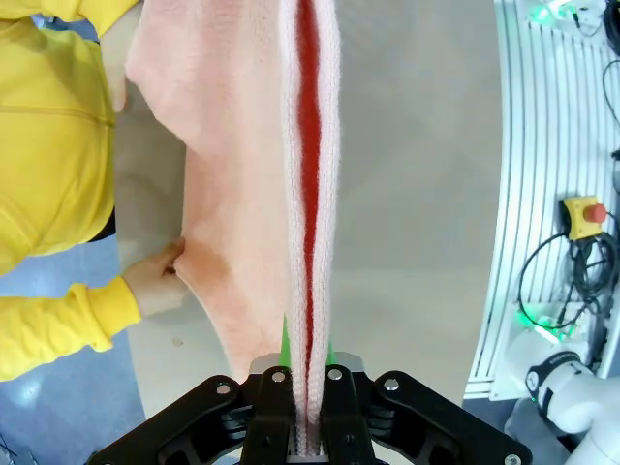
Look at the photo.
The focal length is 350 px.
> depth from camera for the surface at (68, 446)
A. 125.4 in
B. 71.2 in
B. 71.2 in
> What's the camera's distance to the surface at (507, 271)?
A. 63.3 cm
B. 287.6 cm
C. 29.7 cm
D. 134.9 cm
A. 63.3 cm
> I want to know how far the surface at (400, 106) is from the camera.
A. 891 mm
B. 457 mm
B. 457 mm
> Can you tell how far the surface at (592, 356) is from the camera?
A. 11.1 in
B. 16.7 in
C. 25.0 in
C. 25.0 in
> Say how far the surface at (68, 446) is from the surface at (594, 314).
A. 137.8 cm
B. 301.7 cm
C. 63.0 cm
B. 301.7 cm
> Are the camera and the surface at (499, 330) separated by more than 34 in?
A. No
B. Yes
A. No
